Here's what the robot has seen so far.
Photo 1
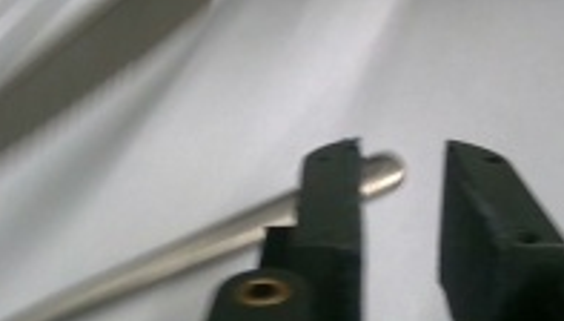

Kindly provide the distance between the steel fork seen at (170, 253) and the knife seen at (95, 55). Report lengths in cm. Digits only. 8.3
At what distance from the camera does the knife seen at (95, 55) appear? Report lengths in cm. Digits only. 21.8
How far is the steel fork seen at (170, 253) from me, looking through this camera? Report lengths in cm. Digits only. 17.1
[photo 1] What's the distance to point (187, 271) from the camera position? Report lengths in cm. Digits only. 17.1
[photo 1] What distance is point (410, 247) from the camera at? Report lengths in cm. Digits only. 18.0
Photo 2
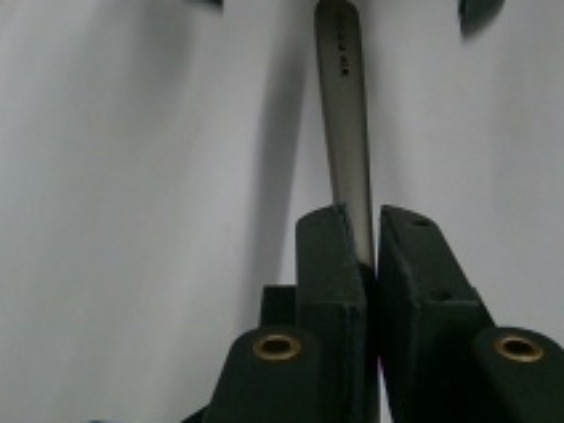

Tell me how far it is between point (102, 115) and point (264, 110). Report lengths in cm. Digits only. 5.5
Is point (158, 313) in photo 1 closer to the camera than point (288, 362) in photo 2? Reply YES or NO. NO
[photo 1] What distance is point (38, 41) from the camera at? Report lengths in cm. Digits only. 22.1
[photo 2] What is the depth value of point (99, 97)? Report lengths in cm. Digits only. 20.3
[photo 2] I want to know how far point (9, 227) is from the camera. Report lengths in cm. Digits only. 17.6
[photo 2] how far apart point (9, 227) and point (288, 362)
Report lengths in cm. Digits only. 13.9
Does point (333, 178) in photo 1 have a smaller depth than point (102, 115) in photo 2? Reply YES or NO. YES
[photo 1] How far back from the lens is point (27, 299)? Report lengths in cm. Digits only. 16.7
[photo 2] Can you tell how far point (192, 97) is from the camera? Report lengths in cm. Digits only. 20.3
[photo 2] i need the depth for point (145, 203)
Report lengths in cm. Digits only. 18.1
